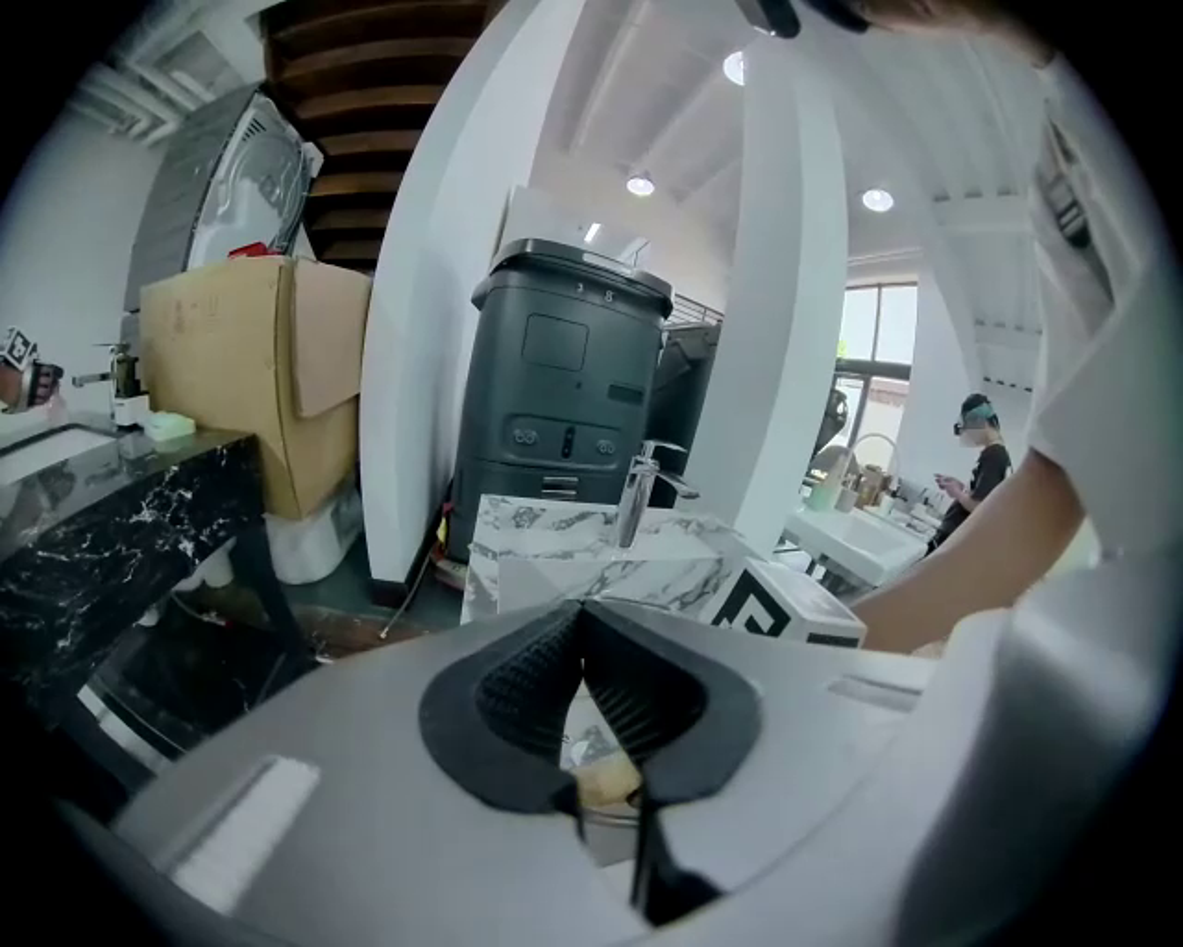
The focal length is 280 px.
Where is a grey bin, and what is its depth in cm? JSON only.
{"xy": [555, 372], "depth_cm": 68.3}
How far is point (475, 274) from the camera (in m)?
1.05
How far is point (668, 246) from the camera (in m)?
3.56
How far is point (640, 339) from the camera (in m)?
0.73
